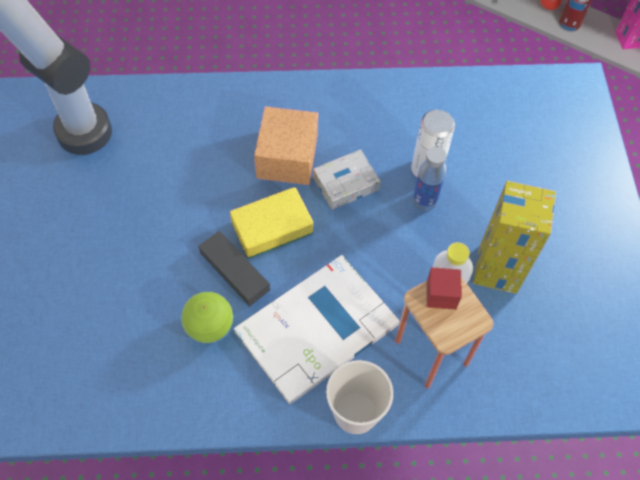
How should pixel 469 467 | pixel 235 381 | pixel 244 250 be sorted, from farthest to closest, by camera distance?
pixel 469 467 → pixel 244 250 → pixel 235 381

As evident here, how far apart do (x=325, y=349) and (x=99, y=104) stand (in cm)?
61.5

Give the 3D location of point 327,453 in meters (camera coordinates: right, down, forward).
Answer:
(0.017, 0.476, 1.738)

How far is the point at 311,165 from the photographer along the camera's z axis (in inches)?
51.59

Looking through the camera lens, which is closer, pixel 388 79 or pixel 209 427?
pixel 209 427

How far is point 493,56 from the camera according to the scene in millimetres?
2303

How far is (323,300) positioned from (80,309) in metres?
0.374

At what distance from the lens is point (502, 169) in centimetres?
133.6

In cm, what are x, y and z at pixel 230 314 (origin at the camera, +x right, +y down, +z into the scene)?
(-13.2, 11.0, 114.9)

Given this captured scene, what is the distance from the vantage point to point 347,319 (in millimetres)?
1182

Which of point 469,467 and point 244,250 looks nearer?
point 244,250

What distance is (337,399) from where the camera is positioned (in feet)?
3.666

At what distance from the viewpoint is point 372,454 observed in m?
1.738

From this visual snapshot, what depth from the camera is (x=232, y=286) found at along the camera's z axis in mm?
1211

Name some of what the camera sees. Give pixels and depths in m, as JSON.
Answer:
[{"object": "block", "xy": [444, 288], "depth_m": 1.006}, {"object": "sponge", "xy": [271, 222], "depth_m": 1.236}]

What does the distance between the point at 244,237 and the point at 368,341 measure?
253 millimetres

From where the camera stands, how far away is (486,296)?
122.1 centimetres

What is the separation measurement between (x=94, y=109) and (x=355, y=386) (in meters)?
0.656
